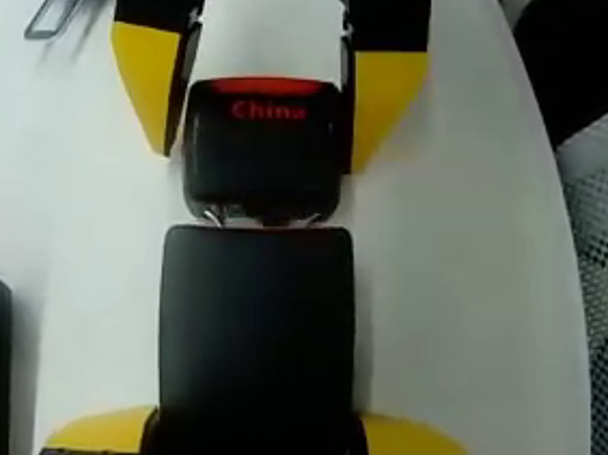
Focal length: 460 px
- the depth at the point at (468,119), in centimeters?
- Roughly 17.2 cm from the viewpoint.
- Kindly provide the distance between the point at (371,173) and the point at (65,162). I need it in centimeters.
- roughly 10.9 cm
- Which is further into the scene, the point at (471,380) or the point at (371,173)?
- The point at (371,173) is further away.
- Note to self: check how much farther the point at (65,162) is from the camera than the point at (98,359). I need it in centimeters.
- It's 2.1 cm deeper.
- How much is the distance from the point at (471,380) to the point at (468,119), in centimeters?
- Approximately 9.9 cm.
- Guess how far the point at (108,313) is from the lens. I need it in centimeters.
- Looks like 13.1 cm.
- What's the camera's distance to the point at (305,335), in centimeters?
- The camera is 10.4 cm from the point at (305,335).
